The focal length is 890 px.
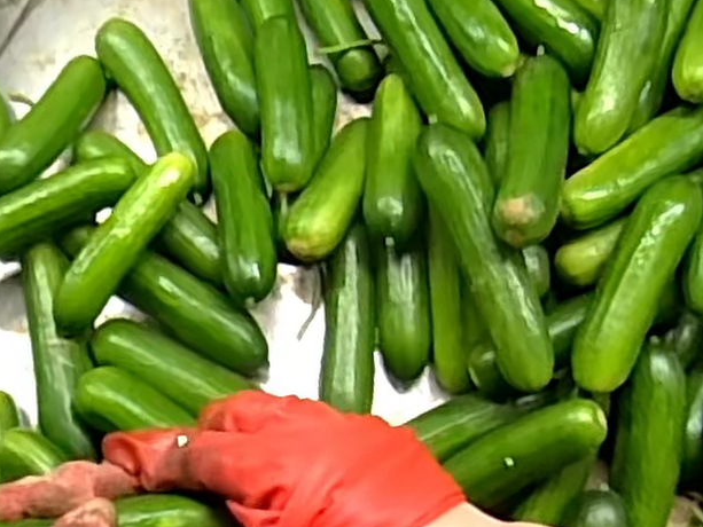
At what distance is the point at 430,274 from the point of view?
1.557ft

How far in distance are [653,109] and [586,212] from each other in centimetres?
7.6

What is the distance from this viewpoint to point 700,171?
1.464ft

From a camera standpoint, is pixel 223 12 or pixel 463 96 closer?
pixel 463 96

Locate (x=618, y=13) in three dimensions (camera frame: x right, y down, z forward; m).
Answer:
(0.130, -0.122, 0.441)

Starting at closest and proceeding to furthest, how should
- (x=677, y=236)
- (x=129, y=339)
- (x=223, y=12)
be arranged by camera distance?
1. (x=677, y=236)
2. (x=129, y=339)
3. (x=223, y=12)

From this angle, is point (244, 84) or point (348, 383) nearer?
point (348, 383)

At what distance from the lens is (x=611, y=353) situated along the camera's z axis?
0.414 metres

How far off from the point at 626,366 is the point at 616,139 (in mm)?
111

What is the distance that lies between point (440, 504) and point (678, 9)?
0.299 m

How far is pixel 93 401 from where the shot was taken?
433 mm

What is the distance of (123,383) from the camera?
44.4 cm

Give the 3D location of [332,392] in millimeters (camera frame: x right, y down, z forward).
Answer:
(-10, 66, 460)

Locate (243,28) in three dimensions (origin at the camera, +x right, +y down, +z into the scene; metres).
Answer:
(-0.064, -0.141, 0.529)

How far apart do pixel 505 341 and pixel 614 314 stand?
1.99 inches

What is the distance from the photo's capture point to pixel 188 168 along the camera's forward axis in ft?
1.560

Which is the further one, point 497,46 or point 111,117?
point 111,117

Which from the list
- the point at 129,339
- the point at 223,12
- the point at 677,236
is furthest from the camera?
the point at 223,12

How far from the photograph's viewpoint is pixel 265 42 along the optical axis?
498mm

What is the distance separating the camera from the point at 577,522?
16.76 inches

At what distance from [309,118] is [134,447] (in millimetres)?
223

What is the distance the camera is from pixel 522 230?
1.323 feet

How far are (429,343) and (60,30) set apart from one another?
0.309 m
